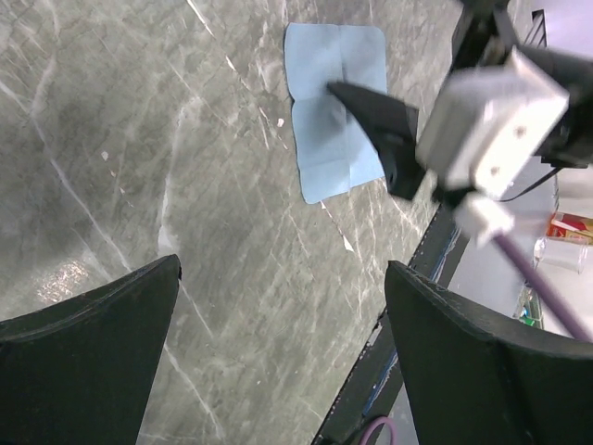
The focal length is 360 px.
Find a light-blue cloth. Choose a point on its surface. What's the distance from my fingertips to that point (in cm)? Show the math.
Where the fingertips would meet: at (280, 268), depth ≈ 14.9 cm
Light-blue cloth: at (336, 155), depth ≈ 32.4 cm
Forward = object depth - fingertip depth = 32.4 - 14.9 = 17.5 cm
Right of the fingertips ≈ 4.3 cm
Down from the fingertips ≈ -8.0 cm
Distance = √(forward² + right² + down²) = √(17.5² + 4.3² + (-8.0)²) = 19.7 cm
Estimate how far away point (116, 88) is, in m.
0.19
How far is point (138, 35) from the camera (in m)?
0.20
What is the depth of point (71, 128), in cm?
18.2
